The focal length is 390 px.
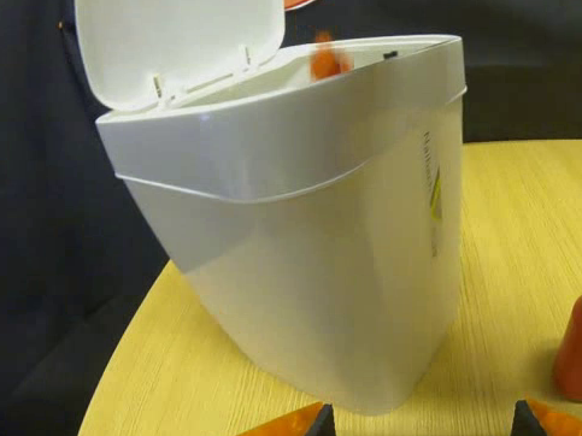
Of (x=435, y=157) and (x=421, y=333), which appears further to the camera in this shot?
(x=421, y=333)

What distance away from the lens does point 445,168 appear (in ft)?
0.75

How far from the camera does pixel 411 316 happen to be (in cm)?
23.7

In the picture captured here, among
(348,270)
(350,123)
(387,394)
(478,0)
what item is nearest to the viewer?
(350,123)

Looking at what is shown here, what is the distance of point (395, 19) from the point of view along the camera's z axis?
0.51 metres

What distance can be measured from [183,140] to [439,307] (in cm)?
23.6

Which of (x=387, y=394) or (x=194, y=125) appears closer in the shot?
(x=194, y=125)

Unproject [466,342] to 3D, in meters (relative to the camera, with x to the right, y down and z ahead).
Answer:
(0.155, 0.130, 0.307)

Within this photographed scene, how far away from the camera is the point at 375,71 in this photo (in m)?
0.15

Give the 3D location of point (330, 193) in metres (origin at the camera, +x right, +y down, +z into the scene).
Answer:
(0.016, -0.011, 0.154)

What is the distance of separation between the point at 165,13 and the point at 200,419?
382mm

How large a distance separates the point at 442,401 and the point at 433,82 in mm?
273

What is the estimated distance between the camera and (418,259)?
227mm

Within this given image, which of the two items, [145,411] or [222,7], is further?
[145,411]

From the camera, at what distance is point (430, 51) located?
0.584ft

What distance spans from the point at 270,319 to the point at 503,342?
0.22 metres

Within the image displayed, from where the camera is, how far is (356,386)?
240 millimetres

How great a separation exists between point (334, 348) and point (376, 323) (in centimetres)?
3.2

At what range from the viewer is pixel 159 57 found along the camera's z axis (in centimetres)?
25.5

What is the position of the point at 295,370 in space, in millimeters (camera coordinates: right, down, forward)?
(-3, 129, 273)

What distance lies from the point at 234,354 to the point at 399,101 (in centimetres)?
31.8

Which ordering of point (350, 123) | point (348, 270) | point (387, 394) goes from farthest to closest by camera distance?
point (387, 394)
point (348, 270)
point (350, 123)

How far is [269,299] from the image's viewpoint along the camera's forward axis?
0.21 m
